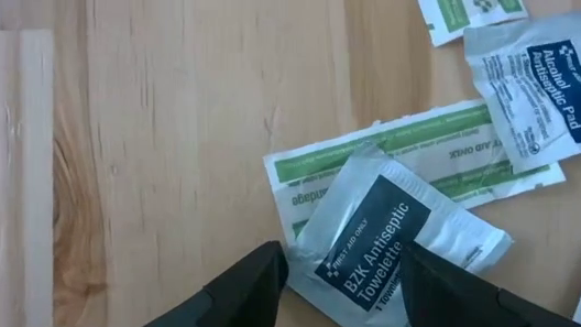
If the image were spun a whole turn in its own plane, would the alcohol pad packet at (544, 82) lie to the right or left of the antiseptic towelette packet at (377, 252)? Right.
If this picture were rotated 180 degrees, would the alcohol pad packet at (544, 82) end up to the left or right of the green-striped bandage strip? Left.
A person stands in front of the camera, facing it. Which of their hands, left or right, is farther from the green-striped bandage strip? Right.
